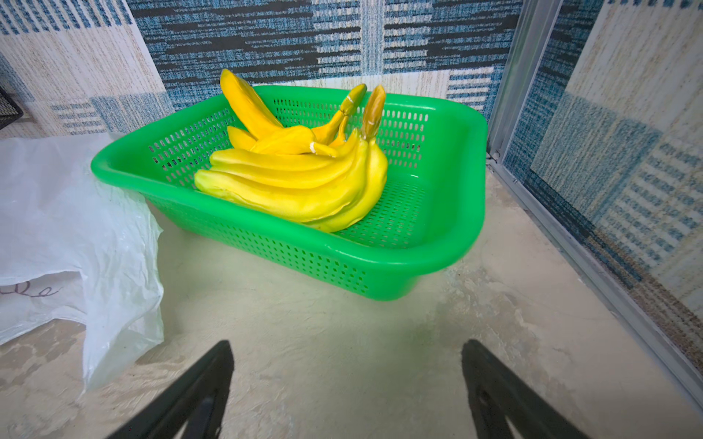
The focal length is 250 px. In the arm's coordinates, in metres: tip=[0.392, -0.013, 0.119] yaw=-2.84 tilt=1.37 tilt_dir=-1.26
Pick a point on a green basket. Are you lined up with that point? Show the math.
Green basket: pixel (380, 262)
Spot straight below the gripper: below the image
Error right in the image ≈ 0.018 m
Error up in the image ≈ 0.053 m
Image right, in the arm's axes = (cos(yaw), sin(yaw)) = (cos(-2.84), sin(-2.84)) = (-0.955, -0.297)
Image up, in the arm's axes = (-sin(yaw), cos(yaw)) = (0.297, -0.955)
Move = error right × image right + error up × image up = 0.018 × (-0.955, -0.297) + 0.053 × (0.297, -0.955) = (-0.001, -0.056) m
New position = tip + move = (0.392, -0.013) + (-0.001, -0.056) = (0.391, -0.069) m
Distance to move = √((-0.001)² + (-0.056)²) = 0.056 m
Lined up (within 0.02 m)? 0.056 ≥ 0.02, so no
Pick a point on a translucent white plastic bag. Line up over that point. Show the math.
Translucent white plastic bag: pixel (57, 212)
Spot straight below the gripper: below the image
Error right in the image ≈ -0.255 m
Error up in the image ≈ 0.124 m
Image right, in the arm's axes = (cos(yaw), sin(yaw)) = (cos(-2.84), sin(-2.84)) = (-0.955, -0.297)
Image up, in the arm's axes = (-sin(yaw), cos(yaw)) = (0.297, -0.955)
Move = error right × image right + error up × image up = -0.255 × (-0.955, -0.297) + 0.124 × (0.297, -0.955) = (0.280, -0.043) m
New position = tip + move = (0.392, -0.013) + (0.280, -0.043) = (0.672, -0.056) m
Distance to move = √(0.280² + (-0.043)²) = 0.283 m
Lined up before moving (within 0.02 m)? 0.283 ≥ 0.02, so no
